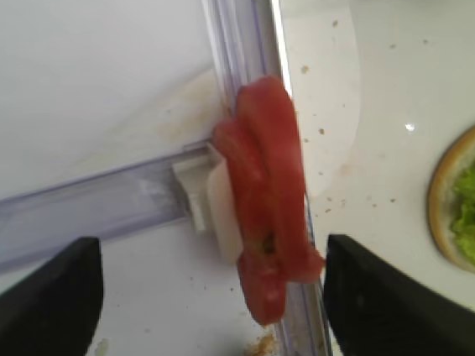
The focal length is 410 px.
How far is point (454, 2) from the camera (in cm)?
20.6
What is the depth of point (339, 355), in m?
0.25
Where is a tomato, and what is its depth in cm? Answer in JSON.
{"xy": [258, 141], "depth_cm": 14.6}
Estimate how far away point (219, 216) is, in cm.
15.5
